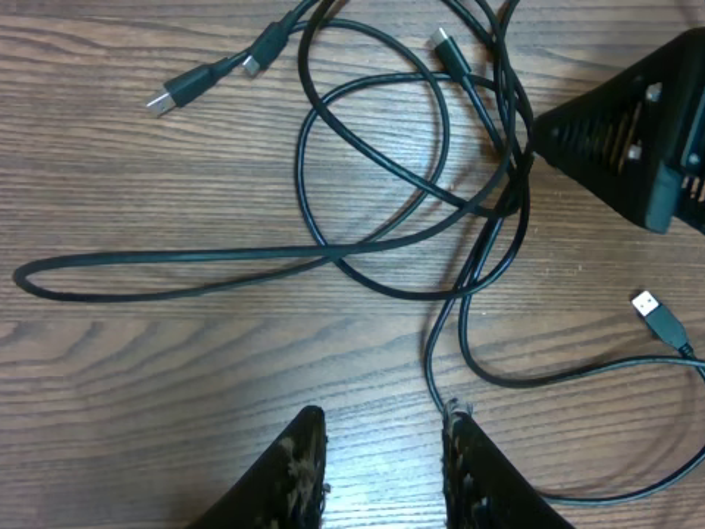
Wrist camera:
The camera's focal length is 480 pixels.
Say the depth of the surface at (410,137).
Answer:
278 mm
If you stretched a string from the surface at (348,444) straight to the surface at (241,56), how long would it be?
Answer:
234 mm
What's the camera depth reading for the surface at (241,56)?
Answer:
267 mm
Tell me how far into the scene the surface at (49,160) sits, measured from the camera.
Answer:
270 mm
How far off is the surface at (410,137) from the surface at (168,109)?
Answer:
135 mm
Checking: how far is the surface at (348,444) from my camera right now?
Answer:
294 mm
